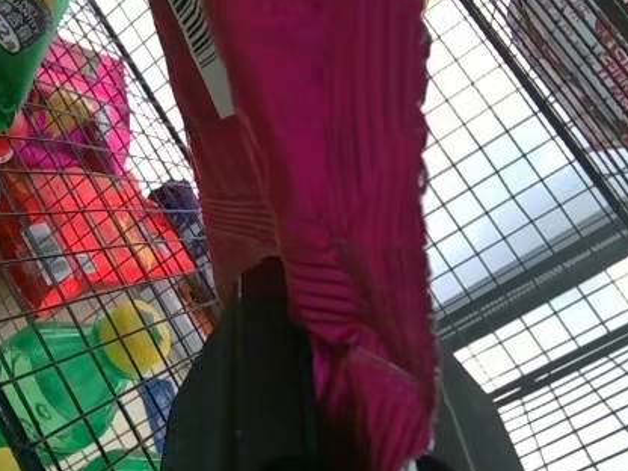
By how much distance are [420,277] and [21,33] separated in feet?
0.486

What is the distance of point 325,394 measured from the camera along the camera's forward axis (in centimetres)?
6.6

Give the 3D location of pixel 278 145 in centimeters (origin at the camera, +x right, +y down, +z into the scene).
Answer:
(-0.4, -1.0, 6.4)

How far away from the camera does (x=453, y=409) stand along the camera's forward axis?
6.8cm

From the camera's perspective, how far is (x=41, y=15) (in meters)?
0.166

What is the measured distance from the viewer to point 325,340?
0.213ft

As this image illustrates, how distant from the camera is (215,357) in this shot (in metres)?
0.072

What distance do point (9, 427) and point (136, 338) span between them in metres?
0.150

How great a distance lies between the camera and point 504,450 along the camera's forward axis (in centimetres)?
6.9

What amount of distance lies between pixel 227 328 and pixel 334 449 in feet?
0.064

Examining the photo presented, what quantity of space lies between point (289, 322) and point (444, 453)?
0.022 meters

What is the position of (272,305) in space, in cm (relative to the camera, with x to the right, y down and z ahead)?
(-0.5, 0.9, 7.5)

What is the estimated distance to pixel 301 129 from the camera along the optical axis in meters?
0.062

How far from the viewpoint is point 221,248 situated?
12.4cm

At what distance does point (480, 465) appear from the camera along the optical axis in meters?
0.066

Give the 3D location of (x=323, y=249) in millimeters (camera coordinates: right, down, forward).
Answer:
(1, 1, 62)

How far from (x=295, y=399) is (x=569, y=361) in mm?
271
